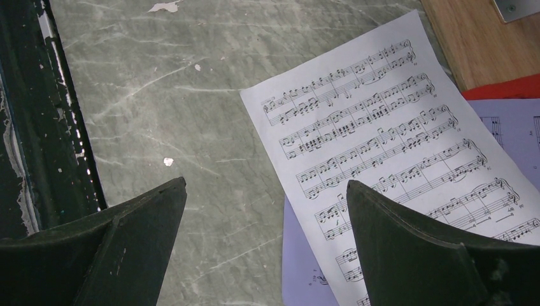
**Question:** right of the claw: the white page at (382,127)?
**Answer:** Yes.

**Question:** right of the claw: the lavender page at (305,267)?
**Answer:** Yes.

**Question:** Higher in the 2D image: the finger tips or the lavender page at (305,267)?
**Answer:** The finger tips.

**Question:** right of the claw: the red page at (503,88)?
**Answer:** Yes.

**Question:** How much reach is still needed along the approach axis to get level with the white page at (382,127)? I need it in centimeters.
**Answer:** Approx. 12.3 centimetres.

